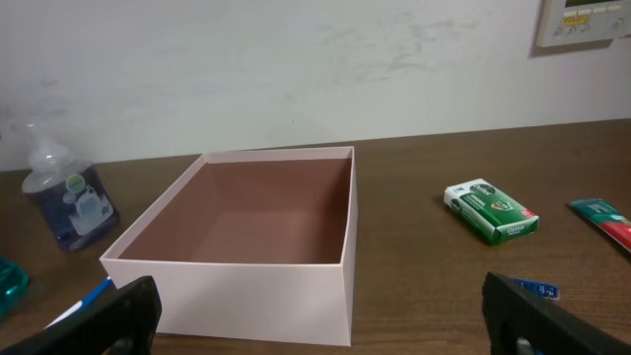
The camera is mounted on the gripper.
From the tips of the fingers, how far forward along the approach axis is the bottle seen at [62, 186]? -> around 10.9 inches
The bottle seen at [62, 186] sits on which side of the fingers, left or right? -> left
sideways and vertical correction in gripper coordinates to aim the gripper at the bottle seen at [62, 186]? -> left 12.2 inches and down 4.1 inches
